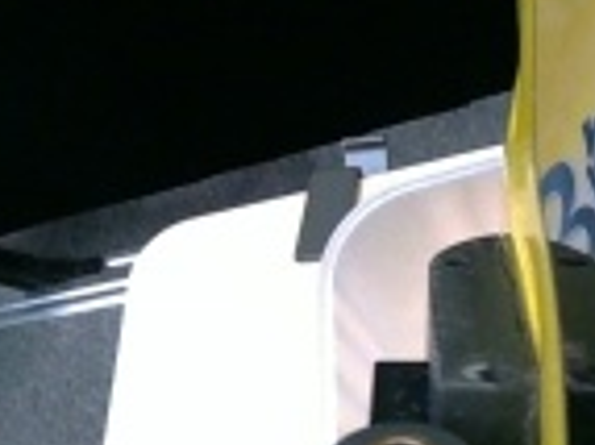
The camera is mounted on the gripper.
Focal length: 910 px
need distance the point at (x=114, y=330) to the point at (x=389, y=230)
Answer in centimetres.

Approximately 106.2cm

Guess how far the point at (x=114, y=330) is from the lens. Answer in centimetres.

Approximately 125.6cm

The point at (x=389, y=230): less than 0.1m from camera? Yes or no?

No

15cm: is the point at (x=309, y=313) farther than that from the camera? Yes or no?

Yes

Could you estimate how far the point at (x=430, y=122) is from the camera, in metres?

Approximately 0.995m

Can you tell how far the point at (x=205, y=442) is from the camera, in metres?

Approximately 0.316m

